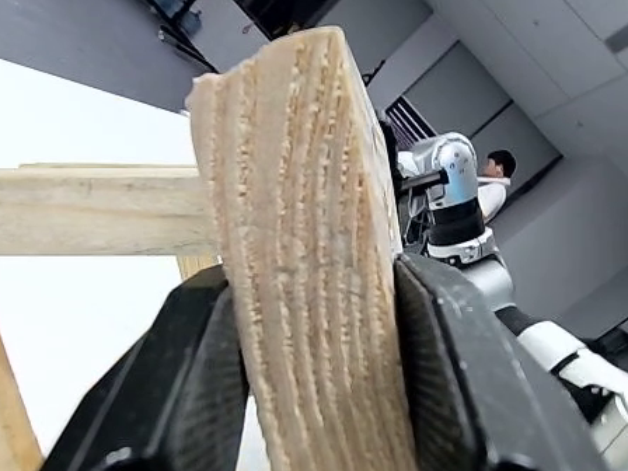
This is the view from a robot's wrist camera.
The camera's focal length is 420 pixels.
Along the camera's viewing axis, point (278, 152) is 8.0 centimetres out.
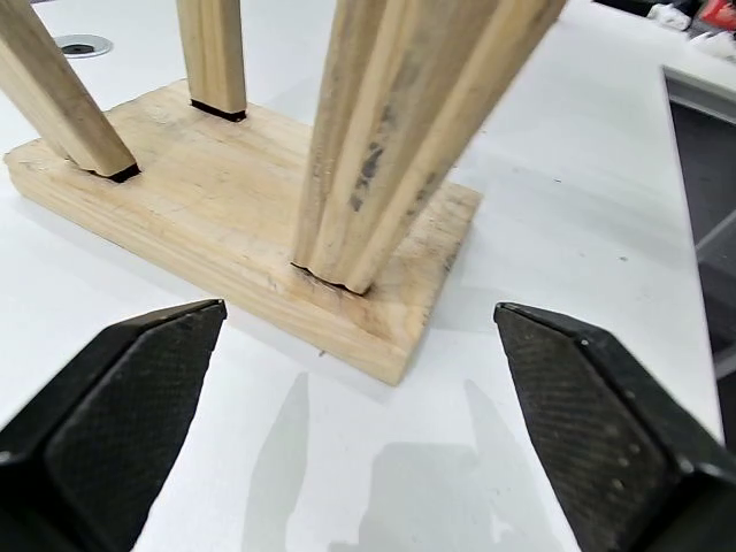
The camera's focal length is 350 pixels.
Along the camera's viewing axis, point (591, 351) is 8.1 centimetres out.
